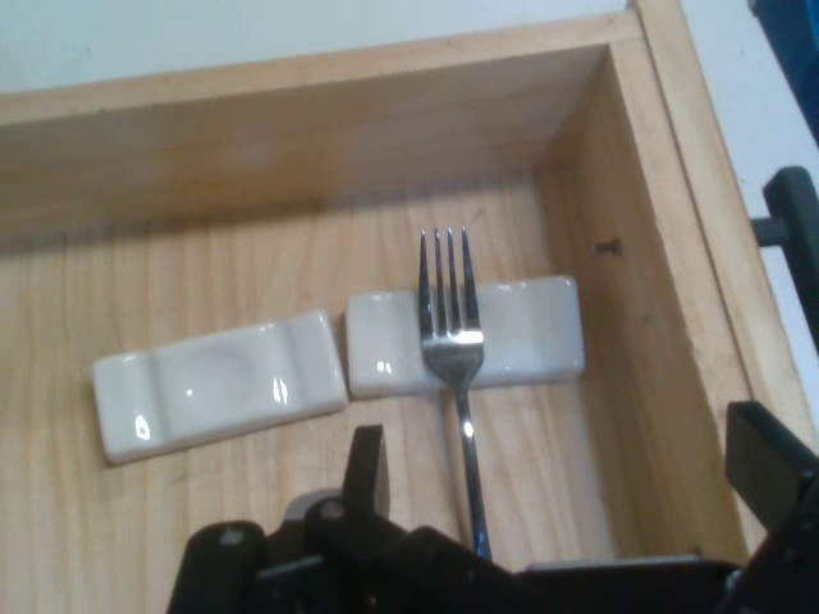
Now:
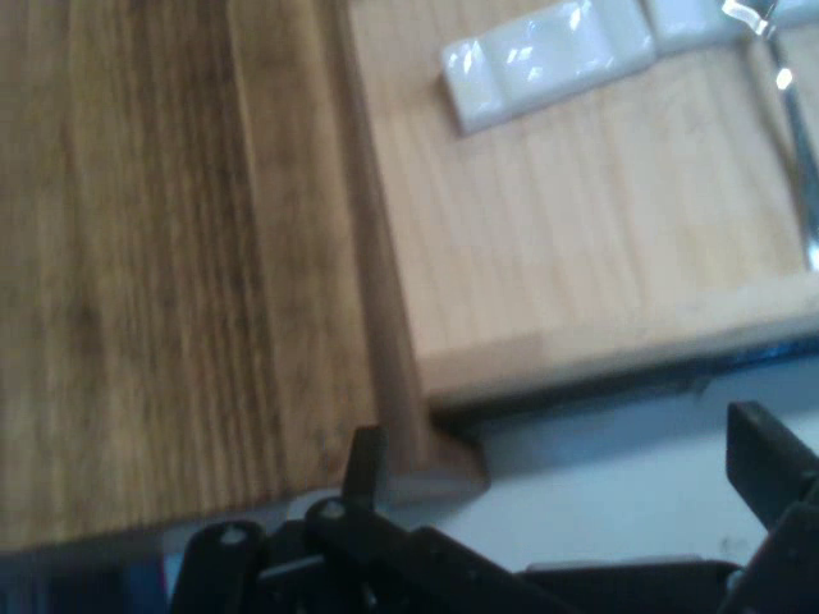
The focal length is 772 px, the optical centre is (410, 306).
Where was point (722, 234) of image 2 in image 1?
out of view
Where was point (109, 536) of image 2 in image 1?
out of view
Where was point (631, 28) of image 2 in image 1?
[322, 367]
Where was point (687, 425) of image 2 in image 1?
out of view
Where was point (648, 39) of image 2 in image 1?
[340, 381]
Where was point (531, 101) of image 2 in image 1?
[198, 436]
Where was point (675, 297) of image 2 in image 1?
out of view
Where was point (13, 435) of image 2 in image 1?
out of view
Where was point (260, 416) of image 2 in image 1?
out of view
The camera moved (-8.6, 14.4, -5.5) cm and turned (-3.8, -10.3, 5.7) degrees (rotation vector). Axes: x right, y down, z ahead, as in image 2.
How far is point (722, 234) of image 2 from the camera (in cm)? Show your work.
In image 1: out of view, so can't triangulate
Depth by eye ≈ 36.8 cm
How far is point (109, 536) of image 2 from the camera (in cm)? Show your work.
In image 1: out of view, so can't triangulate
Depth by eye ≈ 27.7 cm
